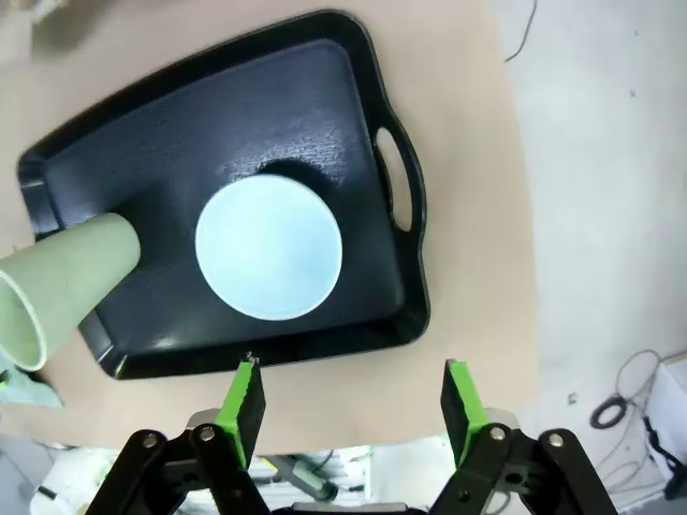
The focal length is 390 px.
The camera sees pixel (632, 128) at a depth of 103.2 cm.
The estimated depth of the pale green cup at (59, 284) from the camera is 23.3 cm.
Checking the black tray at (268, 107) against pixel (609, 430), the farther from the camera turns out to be pixel (609, 430).
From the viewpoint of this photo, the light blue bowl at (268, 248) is 28.5 cm away.
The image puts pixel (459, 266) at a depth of 34.1 cm.
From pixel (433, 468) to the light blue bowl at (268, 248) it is 46.3 cm.
